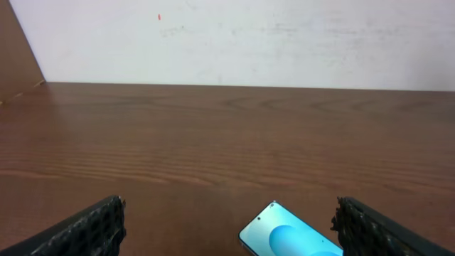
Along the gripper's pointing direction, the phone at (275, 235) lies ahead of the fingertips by 10 cm.
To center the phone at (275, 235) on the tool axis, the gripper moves 5 cm right and 14 cm down.
